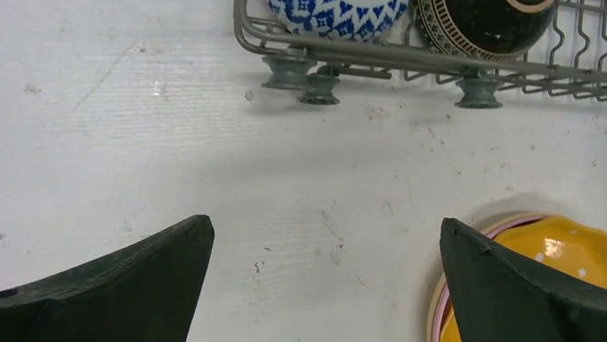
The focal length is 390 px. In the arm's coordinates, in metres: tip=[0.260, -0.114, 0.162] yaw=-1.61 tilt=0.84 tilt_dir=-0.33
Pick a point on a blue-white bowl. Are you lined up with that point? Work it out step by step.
Blue-white bowl: at (339, 0)
Spot straight below the gripper: (273, 185)
Offset right in the image ~ 0.032 m
Offset up in the image ~ 0.118 m
Image right, in the arm's axes = (cos(yaw), sin(yaw)) = (cos(-1.61), sin(-1.61)) = (-0.039, -0.999)
Image up, in the arm's axes = (-sin(yaw), cos(yaw)) = (0.999, -0.039)
Move = offset right * image right + offset up * image up = 0.032 * (-0.039, -0.999) + 0.118 * (0.999, -0.039) = (0.117, -0.037) m
Target = tip + move = (0.260, -0.114) + (0.117, -0.037) = (0.377, -0.151) m
Distance to move = sqrt(0.117**2 + (-0.037)**2) = 0.123 m
Lined up (within 0.02 m)? 0.123 >= 0.02, so no
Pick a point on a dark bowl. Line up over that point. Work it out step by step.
Dark bowl: at (486, 0)
Spot straight below the gripper: (273, 185)
Offset right in the image ~ 0.134 m
Offset up in the image ~ 0.127 m
Image right, in the arm's axes = (cos(yaw), sin(yaw)) = (cos(-1.61), sin(-1.61)) = (-0.039, -0.999)
Image up, in the arm's axes = (-sin(yaw), cos(yaw)) = (0.999, -0.039)
Move = offset right * image right + offset up * image up = 0.134 * (-0.039, -0.999) + 0.127 * (0.999, -0.039) = (0.122, -0.139) m
Target = tip + move = (0.260, -0.114) + (0.122, -0.139) = (0.382, -0.253) m
Distance to move = sqrt(0.122**2 + (-0.139)**2) = 0.185 m
Lined up before moving (within 0.02 m)? 0.185 >= 0.02, so no
